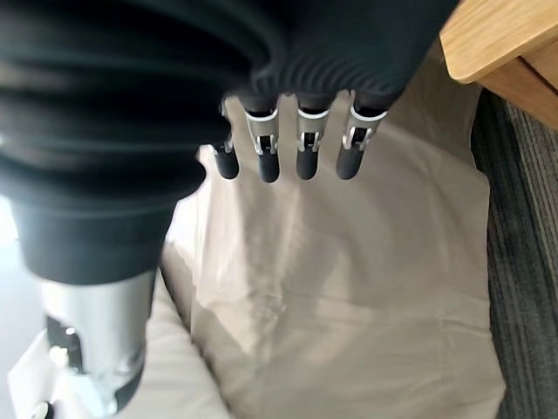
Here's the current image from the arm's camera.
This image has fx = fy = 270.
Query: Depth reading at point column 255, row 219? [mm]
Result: 337mm
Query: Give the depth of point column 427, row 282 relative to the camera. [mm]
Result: 430mm
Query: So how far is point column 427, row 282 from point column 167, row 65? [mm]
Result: 483mm
